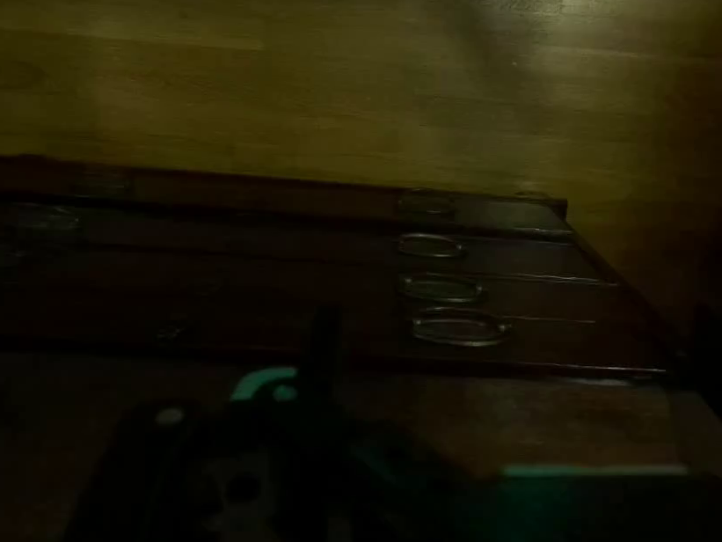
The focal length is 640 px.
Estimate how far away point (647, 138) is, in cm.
130.5
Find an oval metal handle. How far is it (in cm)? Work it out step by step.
Pixel: (443, 325)
Edge pixels: (410, 322), (509, 331)
Apparent size = √((509 − 410)² + (331 − 322)²) = 99 px
True size ≈ 9.8 cm
Distance from the camera = focal length × true size / apparent size = 640 × 9.8 / 99 = 63.4 cm
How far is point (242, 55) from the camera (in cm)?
123.4
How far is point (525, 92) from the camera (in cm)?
127.1
